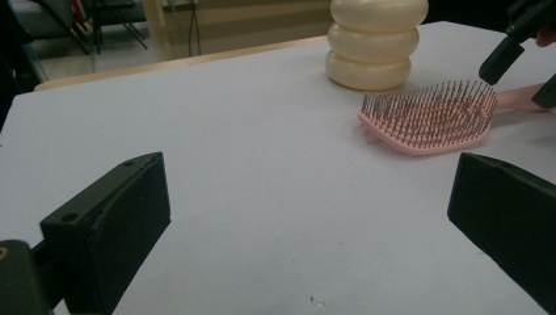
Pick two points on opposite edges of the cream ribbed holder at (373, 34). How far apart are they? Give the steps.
Physical span ≈ 9.6 cm
Opposite edges: (329, 45), (417, 45)
Span in the image = 417 - 329 = 88 px
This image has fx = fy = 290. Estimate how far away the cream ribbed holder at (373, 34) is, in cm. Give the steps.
Distance = focal length * physical span / span in the image = 290 * 9.6 / 88 = 31.6 cm
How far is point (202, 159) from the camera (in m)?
0.23
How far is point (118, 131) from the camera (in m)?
0.26
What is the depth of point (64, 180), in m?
0.21
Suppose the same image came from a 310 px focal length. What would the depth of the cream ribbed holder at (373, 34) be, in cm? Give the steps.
Distance = focal length * physical span / span in the image = 310 * 9.6 / 88 = 33.8 cm
